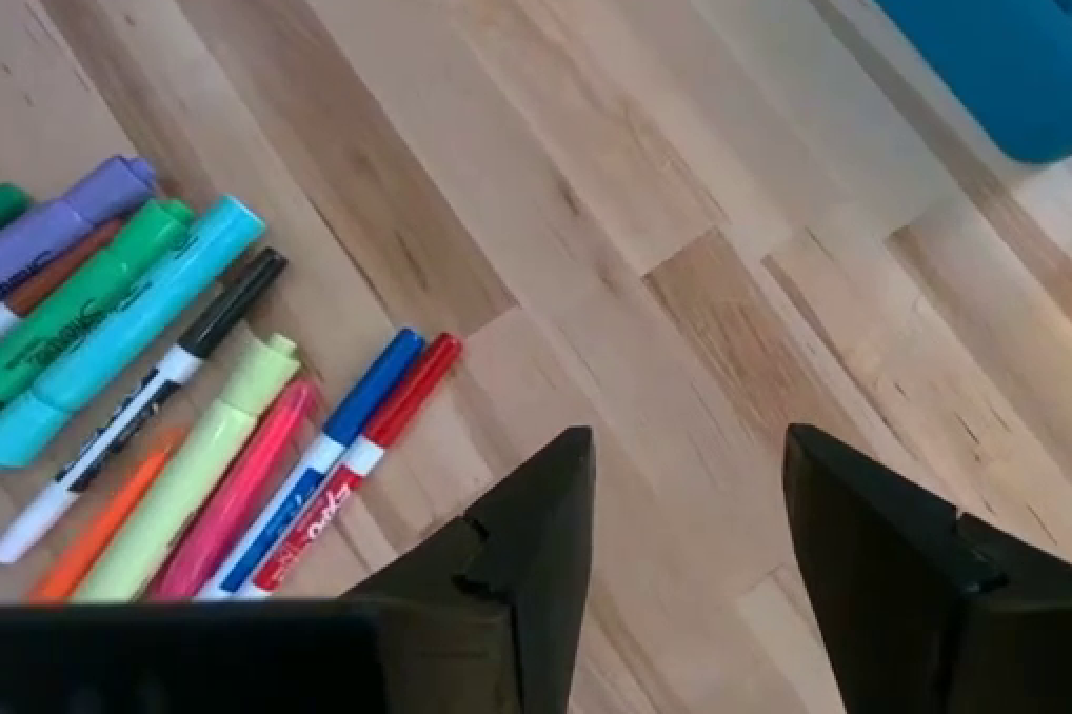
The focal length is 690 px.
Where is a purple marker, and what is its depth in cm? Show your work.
Pixel: (110, 190)
Edges: (23, 213), (54, 258)
Size in the image = √((54 - 23)² + (258 - 213)²) = 55 px
Actual size ≈ 1.9 cm
Distance = focal length · actual size / size in the image = 690 · 1.9 / 55 = 23.8 cm
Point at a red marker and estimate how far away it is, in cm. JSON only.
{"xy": [396, 411], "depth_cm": 24.9}
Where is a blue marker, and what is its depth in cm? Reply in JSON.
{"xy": [350, 418], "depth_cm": 24.6}
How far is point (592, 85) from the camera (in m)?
0.289
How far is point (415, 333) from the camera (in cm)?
25.4
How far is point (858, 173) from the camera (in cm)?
28.9
